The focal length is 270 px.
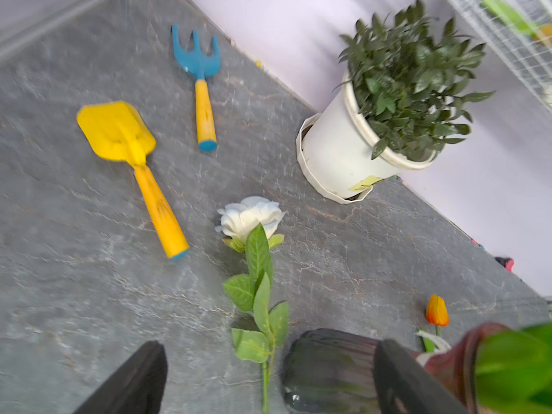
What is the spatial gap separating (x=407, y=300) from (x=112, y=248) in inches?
17.64

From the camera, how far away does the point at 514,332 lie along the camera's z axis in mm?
160

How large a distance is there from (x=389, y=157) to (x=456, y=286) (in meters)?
0.362

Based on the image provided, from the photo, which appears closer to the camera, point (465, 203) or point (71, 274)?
point (71, 274)

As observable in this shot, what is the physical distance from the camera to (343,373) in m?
0.251

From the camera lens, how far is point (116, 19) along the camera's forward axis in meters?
0.375

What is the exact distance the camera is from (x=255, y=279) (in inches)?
11.75

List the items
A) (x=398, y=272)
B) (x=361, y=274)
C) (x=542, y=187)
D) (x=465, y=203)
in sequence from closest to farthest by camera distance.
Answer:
1. (x=361, y=274)
2. (x=398, y=272)
3. (x=542, y=187)
4. (x=465, y=203)

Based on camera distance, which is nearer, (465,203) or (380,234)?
(380,234)

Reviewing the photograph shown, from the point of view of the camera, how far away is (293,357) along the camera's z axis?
12.14 inches

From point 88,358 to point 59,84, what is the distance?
11.28 inches

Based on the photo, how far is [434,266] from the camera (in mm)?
537

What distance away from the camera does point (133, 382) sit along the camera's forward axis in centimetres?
7.3

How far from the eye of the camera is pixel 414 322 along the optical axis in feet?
1.498

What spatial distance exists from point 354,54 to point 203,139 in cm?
21.4

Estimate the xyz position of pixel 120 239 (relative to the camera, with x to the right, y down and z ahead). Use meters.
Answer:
(-0.167, 0.033, 0.284)

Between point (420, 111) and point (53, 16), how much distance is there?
47.7cm

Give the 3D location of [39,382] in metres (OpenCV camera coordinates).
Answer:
(-0.197, 0.137, 0.219)

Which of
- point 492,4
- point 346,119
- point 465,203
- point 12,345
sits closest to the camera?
point 12,345

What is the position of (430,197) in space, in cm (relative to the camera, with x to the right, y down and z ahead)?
(34.7, -2.0, 62.3)

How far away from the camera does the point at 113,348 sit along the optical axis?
25.0 centimetres

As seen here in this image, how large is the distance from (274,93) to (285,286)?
0.318m
